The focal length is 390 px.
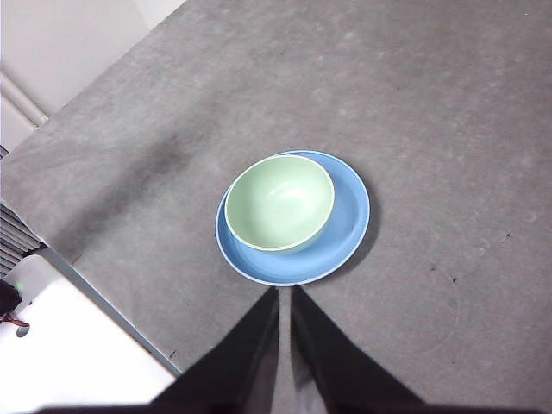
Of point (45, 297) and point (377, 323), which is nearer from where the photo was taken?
point (377, 323)

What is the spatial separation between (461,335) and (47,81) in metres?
1.394

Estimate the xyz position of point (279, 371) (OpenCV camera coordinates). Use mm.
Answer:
(-4, 178, 419)

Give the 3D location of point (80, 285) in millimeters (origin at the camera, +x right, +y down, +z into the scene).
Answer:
(-281, 110, 543)

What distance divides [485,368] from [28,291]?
0.583 meters

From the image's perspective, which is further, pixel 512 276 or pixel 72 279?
pixel 72 279

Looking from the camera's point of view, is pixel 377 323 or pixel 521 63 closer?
pixel 377 323

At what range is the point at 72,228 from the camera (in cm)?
59.8

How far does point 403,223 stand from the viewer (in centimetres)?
47.6

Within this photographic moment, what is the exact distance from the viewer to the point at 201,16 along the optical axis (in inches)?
33.00

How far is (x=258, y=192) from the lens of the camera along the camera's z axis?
514 mm

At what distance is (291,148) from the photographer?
1.914 ft

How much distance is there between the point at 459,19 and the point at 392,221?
1.306ft

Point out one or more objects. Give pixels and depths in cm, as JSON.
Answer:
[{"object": "plate", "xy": [349, 221], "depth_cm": 48.4}]

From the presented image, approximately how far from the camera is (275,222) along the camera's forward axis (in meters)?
0.506

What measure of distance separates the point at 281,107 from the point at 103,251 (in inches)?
13.72

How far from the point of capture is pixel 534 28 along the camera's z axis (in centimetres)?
59.5

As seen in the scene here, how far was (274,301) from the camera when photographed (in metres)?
0.110
